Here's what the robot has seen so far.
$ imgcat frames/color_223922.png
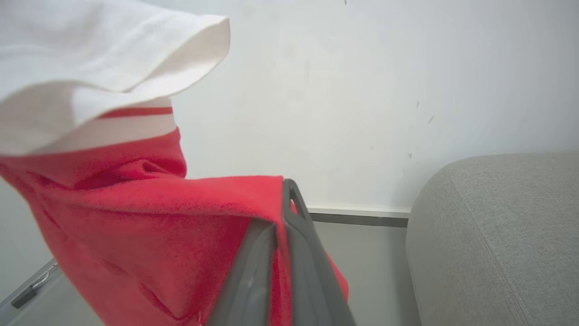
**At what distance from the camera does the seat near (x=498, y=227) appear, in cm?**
27 centimeters

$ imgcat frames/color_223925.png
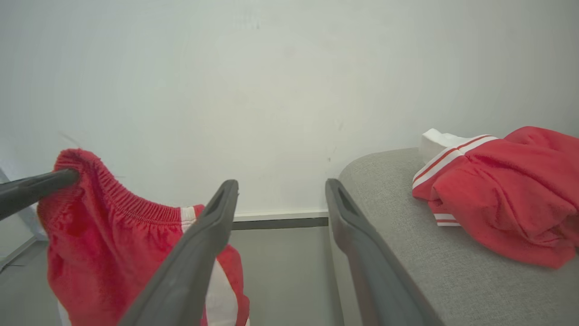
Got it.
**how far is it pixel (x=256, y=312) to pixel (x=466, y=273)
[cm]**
47 centimeters

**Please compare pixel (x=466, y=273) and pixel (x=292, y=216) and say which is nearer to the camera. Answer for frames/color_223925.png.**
pixel (x=466, y=273)

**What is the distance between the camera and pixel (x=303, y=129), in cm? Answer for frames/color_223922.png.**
57 centimeters

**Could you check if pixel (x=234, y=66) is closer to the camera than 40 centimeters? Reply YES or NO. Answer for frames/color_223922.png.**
NO

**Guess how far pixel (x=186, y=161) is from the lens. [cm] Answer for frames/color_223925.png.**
65 centimeters

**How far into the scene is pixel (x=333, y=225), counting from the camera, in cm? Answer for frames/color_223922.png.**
71 centimeters

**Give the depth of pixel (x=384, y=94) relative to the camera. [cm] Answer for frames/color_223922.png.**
46 centimeters

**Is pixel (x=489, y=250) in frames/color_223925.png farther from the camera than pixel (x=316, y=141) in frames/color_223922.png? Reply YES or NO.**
NO

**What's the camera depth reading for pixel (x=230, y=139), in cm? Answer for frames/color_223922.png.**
67 centimeters

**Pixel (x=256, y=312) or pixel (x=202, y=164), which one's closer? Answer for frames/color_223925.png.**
pixel (x=256, y=312)

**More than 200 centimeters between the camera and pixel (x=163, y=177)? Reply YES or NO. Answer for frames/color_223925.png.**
NO

